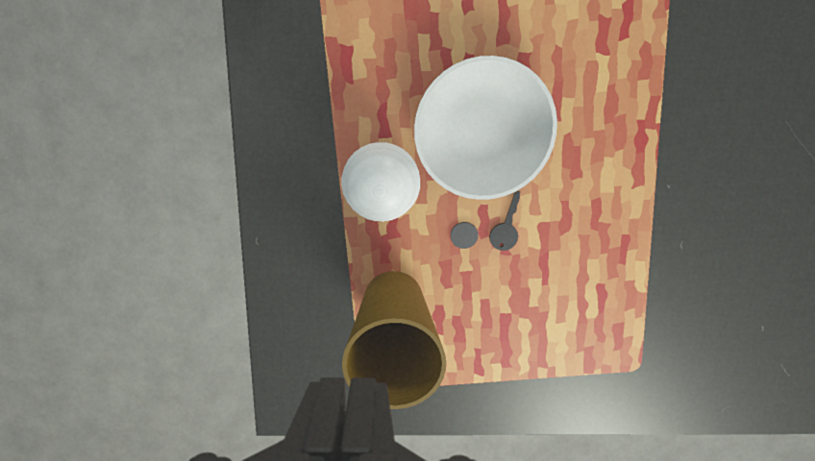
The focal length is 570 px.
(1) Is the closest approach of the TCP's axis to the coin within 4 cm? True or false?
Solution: False.
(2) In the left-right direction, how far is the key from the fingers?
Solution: Right by 10.1 cm.
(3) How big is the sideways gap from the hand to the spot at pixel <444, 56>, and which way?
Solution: Right by 4.7 cm.
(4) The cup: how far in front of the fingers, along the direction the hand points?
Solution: 31.0 cm.
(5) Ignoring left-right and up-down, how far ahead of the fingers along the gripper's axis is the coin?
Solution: 33.9 cm.
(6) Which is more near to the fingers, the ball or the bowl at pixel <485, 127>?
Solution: The ball.
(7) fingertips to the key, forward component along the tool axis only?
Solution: 33.9 cm.
